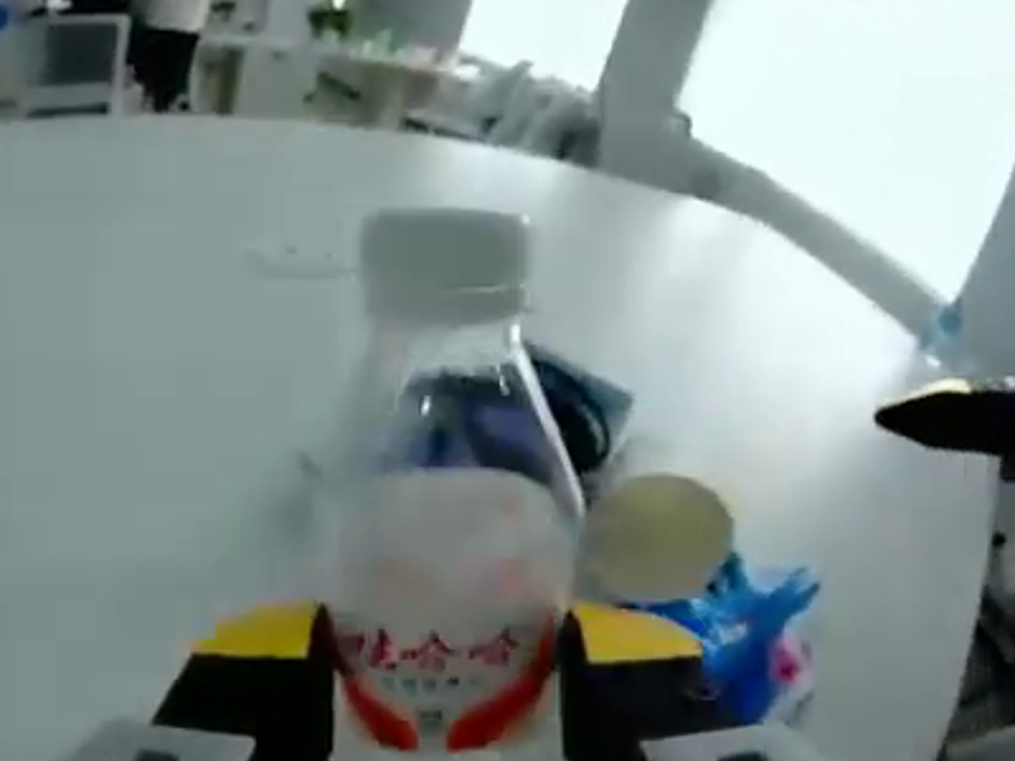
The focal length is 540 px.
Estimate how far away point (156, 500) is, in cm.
21.8
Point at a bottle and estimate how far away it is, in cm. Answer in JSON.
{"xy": [455, 498], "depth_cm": 8.6}
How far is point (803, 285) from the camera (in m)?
1.074
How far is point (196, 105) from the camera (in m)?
2.207
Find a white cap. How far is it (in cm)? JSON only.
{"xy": [437, 267], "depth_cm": 7.7}
